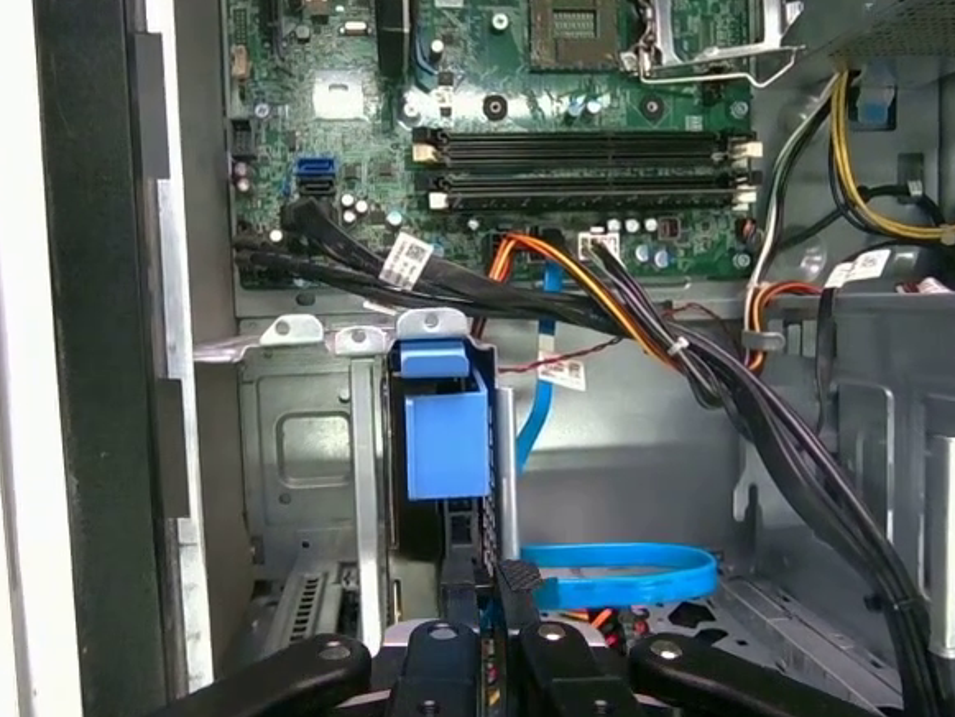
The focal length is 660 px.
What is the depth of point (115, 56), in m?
0.136
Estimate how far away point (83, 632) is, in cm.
14.1
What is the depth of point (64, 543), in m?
0.140
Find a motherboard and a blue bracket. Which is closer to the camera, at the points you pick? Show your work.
Motherboard: pixel (438, 86), depth ~ 29.7 cm
Blue bracket: pixel (444, 421), depth ~ 16.3 cm
Depths: 16.3 < 29.7
Closer to the camera: blue bracket
